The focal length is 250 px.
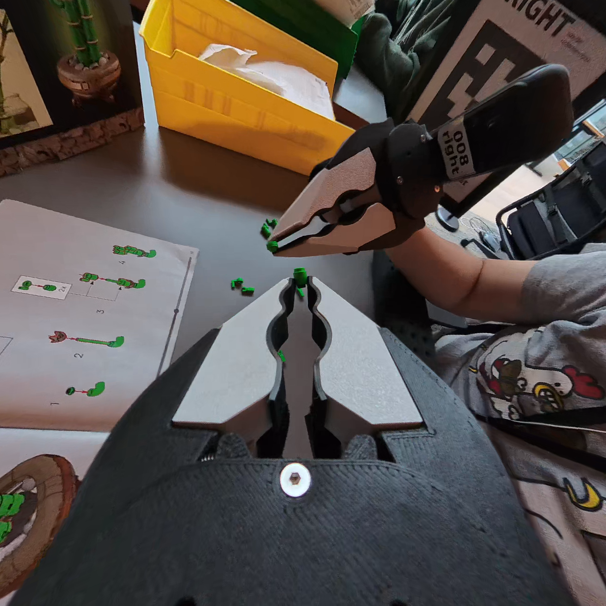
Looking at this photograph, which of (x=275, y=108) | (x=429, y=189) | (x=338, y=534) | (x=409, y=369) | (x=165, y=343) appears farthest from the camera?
(x=275, y=108)

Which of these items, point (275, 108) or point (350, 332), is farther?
point (275, 108)

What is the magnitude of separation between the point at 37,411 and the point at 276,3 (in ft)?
2.540

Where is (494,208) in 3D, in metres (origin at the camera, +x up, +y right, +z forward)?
(1.003, 2.032, 2.698)

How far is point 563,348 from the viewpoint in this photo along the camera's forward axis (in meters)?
0.306

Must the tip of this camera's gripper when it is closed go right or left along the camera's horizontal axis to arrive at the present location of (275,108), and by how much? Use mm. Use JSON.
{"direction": "left", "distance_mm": 37}

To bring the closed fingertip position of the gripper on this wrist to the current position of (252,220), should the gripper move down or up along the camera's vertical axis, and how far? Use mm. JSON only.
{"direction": "up", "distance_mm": 102}

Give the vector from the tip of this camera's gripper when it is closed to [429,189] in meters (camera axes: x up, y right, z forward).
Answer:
(0.080, 0.106, 0.059)

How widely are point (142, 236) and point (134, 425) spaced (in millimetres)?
277

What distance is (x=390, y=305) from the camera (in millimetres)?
368

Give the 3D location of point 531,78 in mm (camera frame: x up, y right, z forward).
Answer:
(117, 119, 132)

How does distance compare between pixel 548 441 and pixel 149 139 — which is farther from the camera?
pixel 149 139

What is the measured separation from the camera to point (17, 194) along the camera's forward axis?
0.248m

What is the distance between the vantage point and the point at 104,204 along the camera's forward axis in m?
0.280

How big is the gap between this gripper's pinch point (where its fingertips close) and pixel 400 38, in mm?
1004

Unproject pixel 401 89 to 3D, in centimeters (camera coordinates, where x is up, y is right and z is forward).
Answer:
(62.3, 28.7, 74.0)

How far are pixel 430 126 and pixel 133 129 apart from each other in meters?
0.510

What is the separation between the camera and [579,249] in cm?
125.2

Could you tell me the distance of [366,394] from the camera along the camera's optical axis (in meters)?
0.071

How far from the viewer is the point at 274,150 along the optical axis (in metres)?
0.400

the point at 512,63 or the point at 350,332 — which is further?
the point at 512,63

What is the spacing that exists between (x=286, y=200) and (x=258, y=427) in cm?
38.6

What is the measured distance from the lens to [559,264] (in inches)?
13.38

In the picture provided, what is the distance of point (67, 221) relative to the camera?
10.09 inches

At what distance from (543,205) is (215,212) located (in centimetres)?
196.7

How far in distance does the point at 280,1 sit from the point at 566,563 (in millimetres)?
943

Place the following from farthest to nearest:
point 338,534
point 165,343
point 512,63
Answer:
point 512,63, point 165,343, point 338,534
